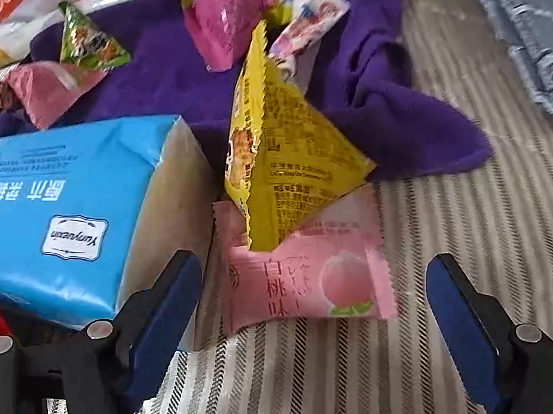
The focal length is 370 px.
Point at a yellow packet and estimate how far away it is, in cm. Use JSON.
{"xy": [290, 162], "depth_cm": 10.9}
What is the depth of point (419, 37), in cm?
25.9
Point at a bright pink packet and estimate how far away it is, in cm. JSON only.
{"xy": [330, 267], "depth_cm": 13.7}
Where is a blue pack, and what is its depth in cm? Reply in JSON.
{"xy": [61, 222], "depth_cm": 10.5}
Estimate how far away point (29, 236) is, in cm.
10.3
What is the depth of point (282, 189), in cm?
10.6
